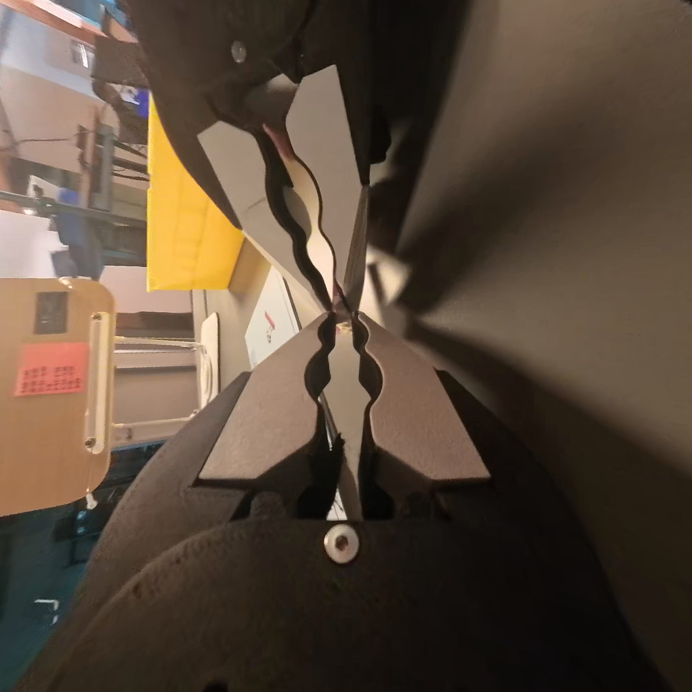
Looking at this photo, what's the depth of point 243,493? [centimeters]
6.2 centimeters
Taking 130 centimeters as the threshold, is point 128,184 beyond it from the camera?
Yes
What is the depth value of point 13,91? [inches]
152.3 inches
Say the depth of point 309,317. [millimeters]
229 millimeters
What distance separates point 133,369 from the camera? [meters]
3.692 meters
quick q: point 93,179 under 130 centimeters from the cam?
No
